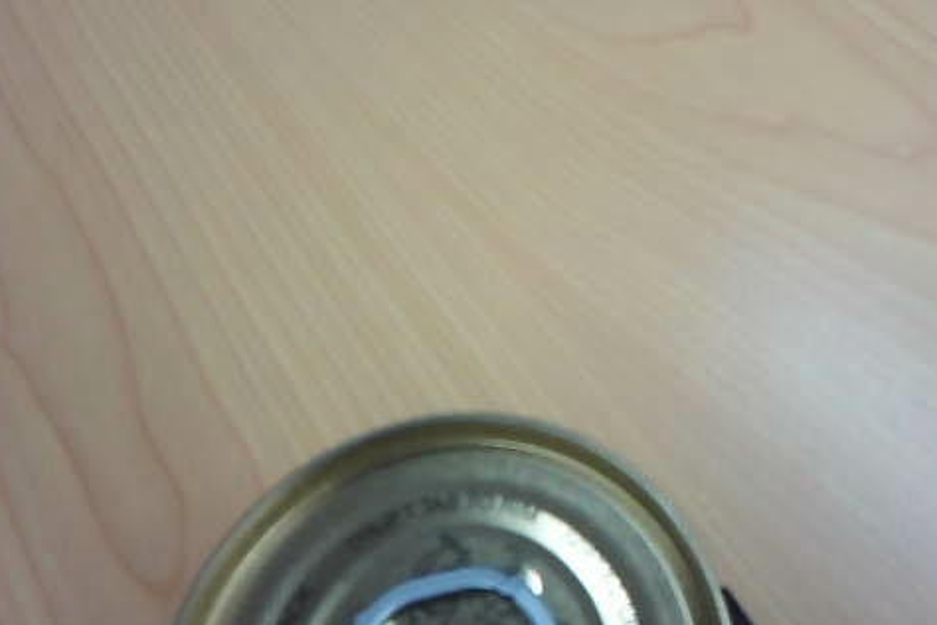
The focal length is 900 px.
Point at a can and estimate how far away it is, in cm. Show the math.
Position in the image: (461, 497)
Edges: (194, 587), (718, 587)
Apparent span = 718 - 194 = 524 px
Real span ≈ 5.3 cm
Distance from the camera = focal length · real span / apparent span = 900 · 5.3 / 524 = 9.1 cm
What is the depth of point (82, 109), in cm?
28.0
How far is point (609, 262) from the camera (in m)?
0.221
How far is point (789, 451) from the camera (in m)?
0.187
